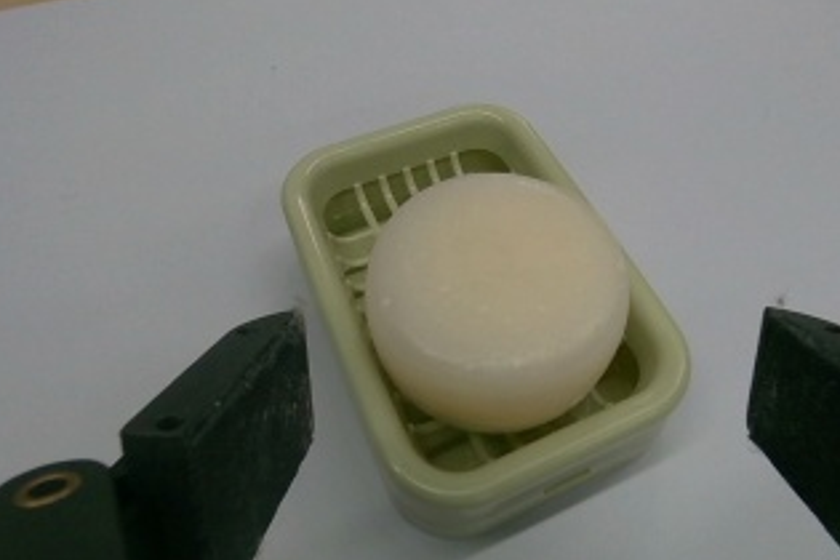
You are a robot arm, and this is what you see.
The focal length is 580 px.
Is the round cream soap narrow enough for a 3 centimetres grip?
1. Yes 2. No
2.
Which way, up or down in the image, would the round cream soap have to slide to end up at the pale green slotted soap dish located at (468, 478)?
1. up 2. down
2.
